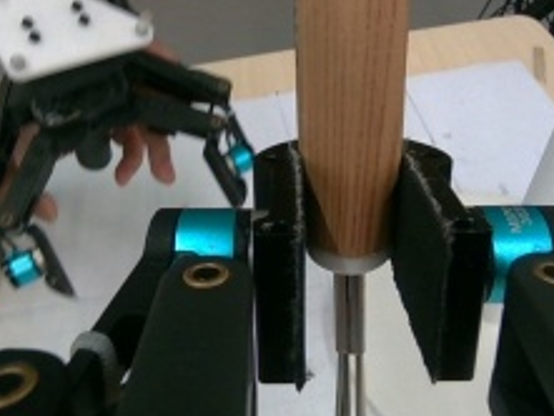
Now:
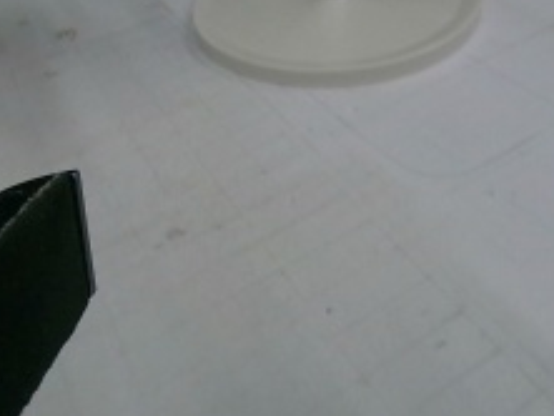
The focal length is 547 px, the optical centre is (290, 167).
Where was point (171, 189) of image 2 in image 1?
out of view
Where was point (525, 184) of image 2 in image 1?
out of view
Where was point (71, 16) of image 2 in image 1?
hidden
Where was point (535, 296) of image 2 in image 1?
out of view
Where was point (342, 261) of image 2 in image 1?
out of view
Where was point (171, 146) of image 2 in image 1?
out of view
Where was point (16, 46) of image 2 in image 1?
hidden
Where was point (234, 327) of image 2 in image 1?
out of view
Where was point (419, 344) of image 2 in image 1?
out of view
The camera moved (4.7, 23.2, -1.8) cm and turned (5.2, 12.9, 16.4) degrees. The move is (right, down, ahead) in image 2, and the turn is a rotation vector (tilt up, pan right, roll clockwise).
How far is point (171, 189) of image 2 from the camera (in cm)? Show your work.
Same point in image 1: out of view, so can't triangulate
Estimated depth ≈ 27.8 cm
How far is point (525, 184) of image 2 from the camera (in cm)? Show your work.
Same point in image 1: out of view, so can't triangulate
Estimated depth ≈ 25.7 cm
